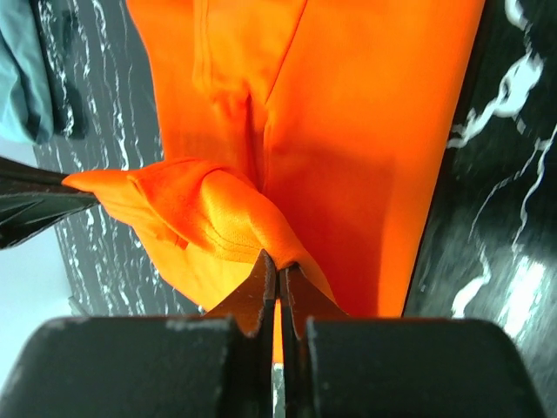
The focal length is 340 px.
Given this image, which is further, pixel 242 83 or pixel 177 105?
pixel 177 105

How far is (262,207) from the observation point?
0.481 feet

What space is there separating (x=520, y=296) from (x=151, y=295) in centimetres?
40.9

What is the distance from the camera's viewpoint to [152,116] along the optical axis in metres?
0.310

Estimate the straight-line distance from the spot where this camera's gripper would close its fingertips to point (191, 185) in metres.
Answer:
0.059

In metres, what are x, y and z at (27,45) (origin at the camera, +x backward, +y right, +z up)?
(-0.448, -0.338, 0.221)

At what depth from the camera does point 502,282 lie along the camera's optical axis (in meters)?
0.149

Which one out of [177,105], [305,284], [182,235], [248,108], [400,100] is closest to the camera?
[305,284]

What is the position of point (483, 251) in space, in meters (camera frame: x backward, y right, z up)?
(-0.151, 0.090, -0.017)

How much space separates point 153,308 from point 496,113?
0.441 metres

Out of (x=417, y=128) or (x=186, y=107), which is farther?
(x=186, y=107)

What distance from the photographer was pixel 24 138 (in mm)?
491

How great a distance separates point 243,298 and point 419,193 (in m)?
0.105

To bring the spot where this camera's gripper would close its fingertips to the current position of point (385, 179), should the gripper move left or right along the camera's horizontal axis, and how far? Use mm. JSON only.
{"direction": "right", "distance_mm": 51}

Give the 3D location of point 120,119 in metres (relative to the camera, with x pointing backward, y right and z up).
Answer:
(-0.357, -0.170, 0.098)

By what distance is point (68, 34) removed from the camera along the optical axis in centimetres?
38.5

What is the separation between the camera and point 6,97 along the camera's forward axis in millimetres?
474

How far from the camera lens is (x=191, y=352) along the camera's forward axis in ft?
0.104

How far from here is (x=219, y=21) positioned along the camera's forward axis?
17.5cm

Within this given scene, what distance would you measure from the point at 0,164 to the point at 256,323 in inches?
9.36

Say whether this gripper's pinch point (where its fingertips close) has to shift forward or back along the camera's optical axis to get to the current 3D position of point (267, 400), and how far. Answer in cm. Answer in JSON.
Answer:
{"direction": "back", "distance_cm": 8.3}

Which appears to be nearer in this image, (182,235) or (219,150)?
(182,235)

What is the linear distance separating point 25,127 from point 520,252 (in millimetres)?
600

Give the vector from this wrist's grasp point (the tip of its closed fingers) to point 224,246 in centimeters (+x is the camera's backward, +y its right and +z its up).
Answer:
(-1.1, -2.5, 0.3)

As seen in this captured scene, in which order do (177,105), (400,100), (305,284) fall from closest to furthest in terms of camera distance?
(305,284)
(400,100)
(177,105)

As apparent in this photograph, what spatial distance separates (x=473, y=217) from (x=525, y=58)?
64 millimetres

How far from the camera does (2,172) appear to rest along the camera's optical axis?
0.713 feet
